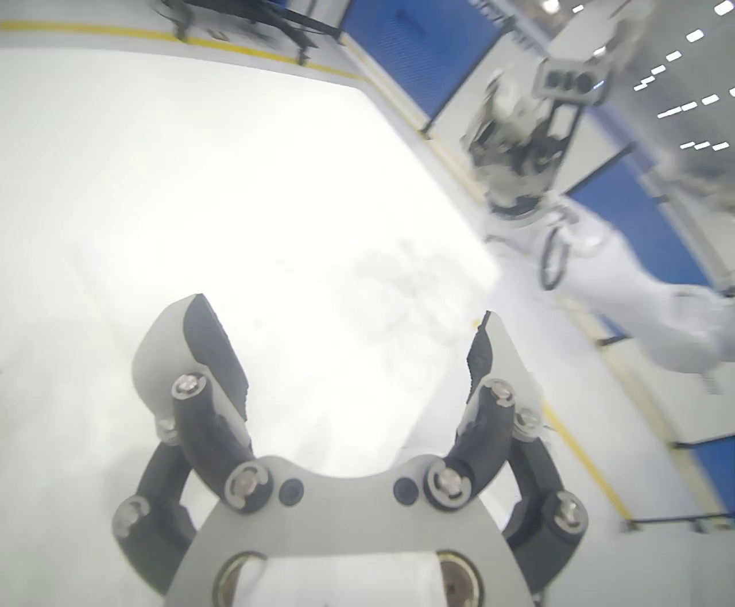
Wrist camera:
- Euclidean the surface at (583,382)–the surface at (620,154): 1.837 m
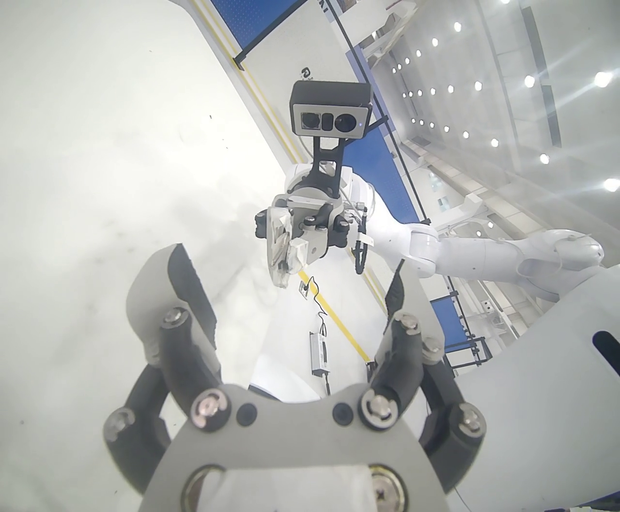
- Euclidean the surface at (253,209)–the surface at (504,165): 6.649 m
